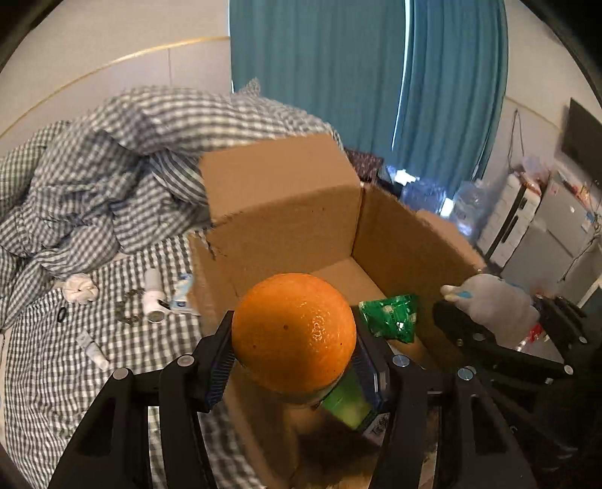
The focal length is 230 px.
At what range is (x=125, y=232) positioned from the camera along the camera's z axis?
16.07 inches

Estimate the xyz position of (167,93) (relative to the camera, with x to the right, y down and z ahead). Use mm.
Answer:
(-195, -254, 254)

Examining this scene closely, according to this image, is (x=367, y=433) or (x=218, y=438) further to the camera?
(x=218, y=438)

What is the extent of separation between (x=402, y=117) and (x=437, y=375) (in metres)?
2.41

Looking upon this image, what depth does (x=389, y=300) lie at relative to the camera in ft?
0.98

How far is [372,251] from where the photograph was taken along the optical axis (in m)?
0.35

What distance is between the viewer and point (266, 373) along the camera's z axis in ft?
0.28

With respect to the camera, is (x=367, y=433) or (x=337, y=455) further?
(x=337, y=455)

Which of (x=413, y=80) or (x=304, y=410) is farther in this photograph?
(x=413, y=80)

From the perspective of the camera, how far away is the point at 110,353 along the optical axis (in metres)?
0.27

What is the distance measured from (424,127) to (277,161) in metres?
2.09

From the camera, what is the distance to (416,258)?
0.879 feet

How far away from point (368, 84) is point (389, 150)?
2.541ft

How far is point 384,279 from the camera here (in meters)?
0.34

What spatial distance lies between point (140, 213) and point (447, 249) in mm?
530

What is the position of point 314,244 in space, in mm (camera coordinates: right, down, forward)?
(32, -19, 344)

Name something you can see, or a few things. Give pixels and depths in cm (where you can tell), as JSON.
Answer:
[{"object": "white scrunchie", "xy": [79, 289]}, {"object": "black ring", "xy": [61, 314]}, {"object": "rumpled duvet", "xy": [112, 158], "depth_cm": 30.5}, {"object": "bead bracelet", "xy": [127, 310]}, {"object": "small blue-white pack", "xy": [182, 296]}, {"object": "plush toy", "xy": [489, 305], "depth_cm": 9.1}]

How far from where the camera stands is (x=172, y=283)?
1.219ft
